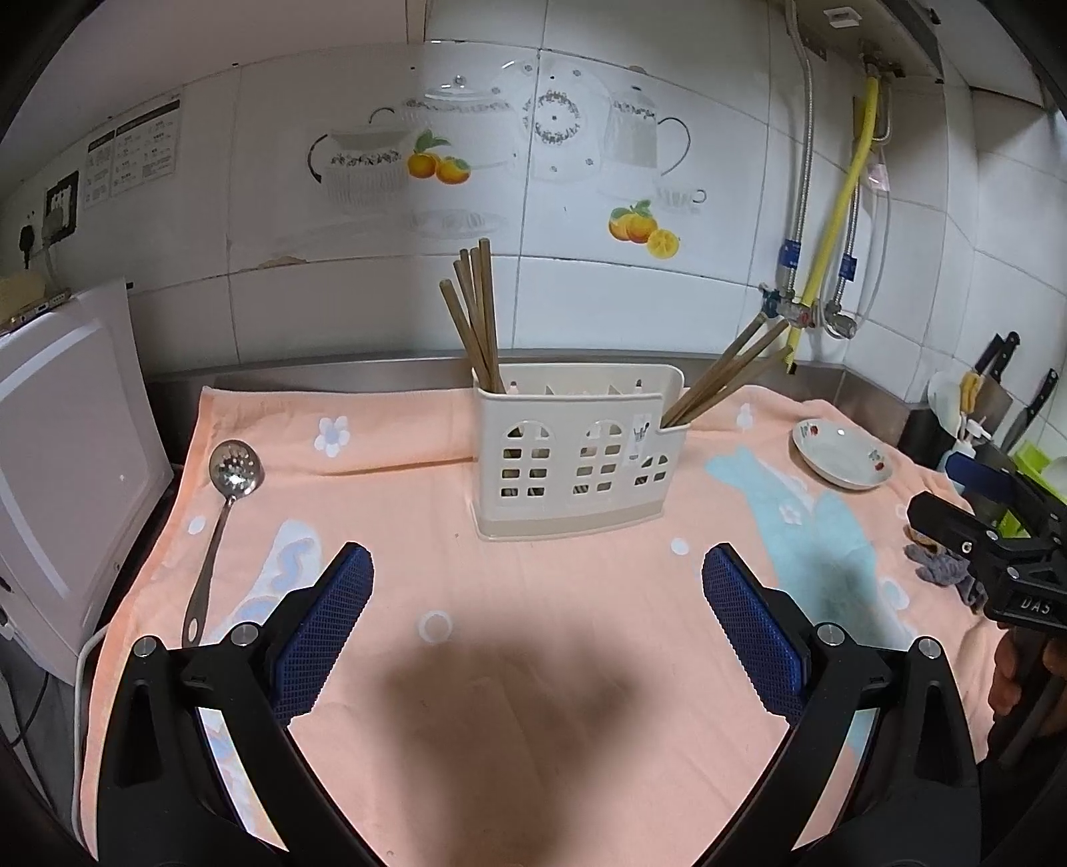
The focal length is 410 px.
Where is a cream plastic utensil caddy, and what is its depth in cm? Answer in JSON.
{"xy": [575, 453], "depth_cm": 32.9}
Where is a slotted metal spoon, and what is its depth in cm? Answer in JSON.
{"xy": [235, 471], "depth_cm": 35.1}
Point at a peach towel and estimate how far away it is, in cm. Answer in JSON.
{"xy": [520, 702], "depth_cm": 22.5}
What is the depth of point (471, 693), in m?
0.23
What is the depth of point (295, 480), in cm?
39.2
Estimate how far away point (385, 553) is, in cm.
32.9
